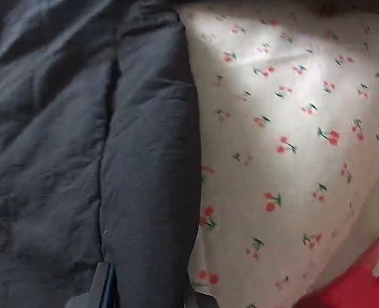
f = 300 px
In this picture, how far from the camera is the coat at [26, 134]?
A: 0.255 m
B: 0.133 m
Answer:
A
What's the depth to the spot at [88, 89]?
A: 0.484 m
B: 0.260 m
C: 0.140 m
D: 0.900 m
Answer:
B
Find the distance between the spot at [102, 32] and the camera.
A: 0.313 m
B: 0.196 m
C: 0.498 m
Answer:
A
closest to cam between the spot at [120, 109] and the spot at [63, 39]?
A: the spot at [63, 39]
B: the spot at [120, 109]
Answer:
B
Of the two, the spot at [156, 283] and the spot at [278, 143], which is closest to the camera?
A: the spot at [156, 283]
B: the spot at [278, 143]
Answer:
A
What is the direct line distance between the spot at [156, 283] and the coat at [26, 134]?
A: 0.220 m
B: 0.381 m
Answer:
A
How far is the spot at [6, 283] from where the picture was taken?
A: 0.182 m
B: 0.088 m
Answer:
A
